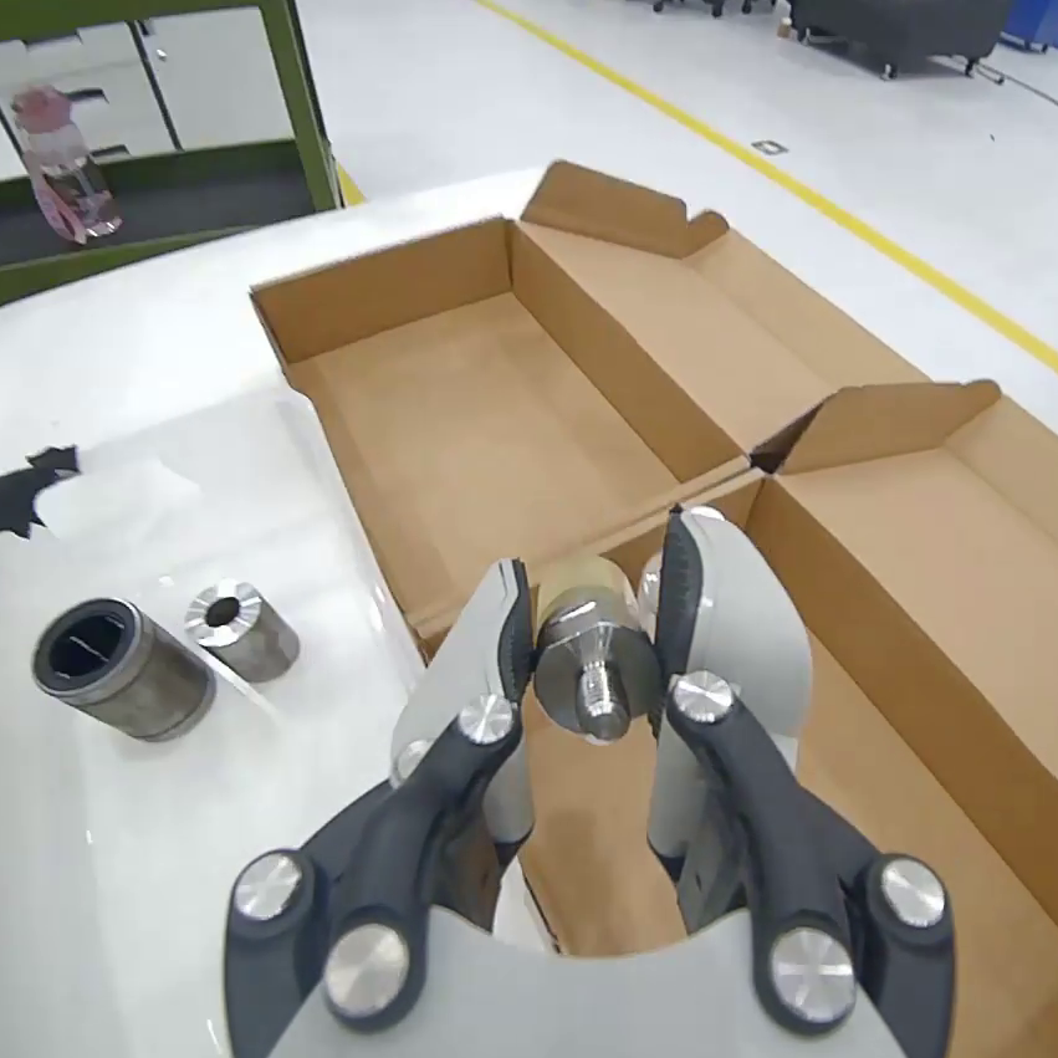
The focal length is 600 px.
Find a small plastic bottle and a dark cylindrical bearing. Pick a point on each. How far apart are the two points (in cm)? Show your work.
Small plastic bottle: at (70, 188), depth ≈ 86.3 cm
Dark cylindrical bearing: at (81, 657), depth ≈ 28.3 cm
Gap in the image plane ≈ 85.7 cm
Depth gap = 86.3 - 28.3 = 58.0 cm
Total distance = sqrt(gap in the image plane^2 + depth gap^2) = sqrt(85.7^2 + 58.0^2) = 103.5 cm
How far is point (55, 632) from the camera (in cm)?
27.3
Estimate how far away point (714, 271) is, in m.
0.583
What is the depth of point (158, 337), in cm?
49.1
